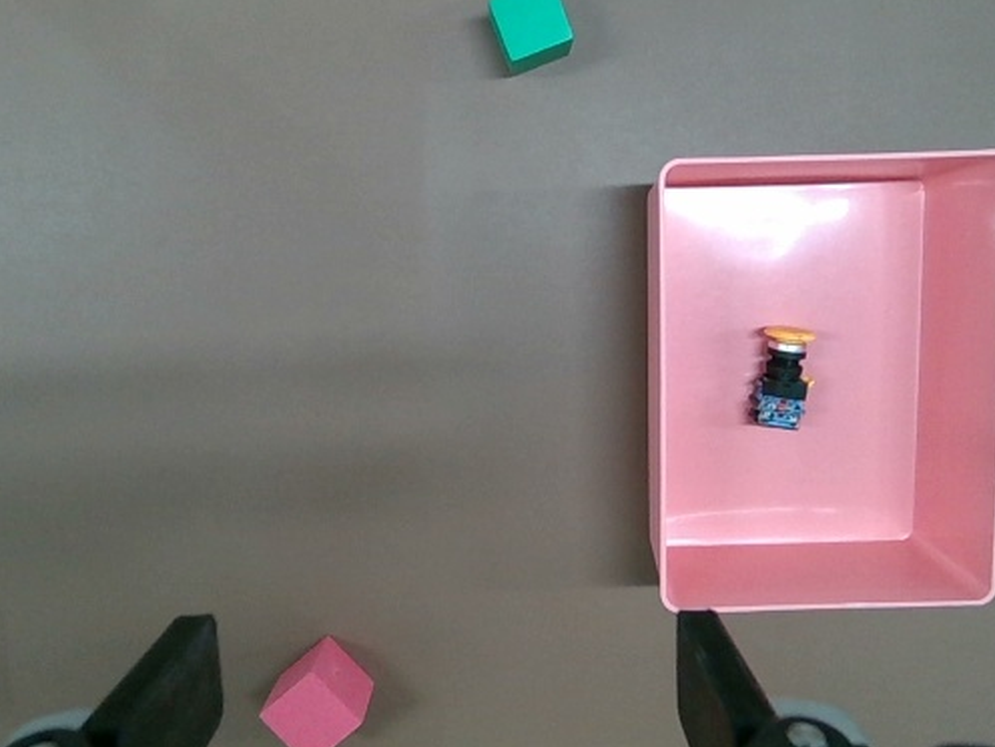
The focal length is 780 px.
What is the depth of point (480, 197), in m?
0.622
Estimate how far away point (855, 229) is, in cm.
61.9
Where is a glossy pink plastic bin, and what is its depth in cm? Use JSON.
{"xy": [881, 252], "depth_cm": 62.1}
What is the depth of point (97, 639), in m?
0.676
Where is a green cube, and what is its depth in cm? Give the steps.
Position in the image: (528, 17)
Edge pixels: (498, 37), (564, 11)
Apparent span = sqrt((564 - 498)^2 + (37 - 11)^2) = 71 px
True span ≈ 5.0 cm
Distance from the camera = focal length * true span / apparent span = 780 * 5.0 / 71 = 54.9 cm
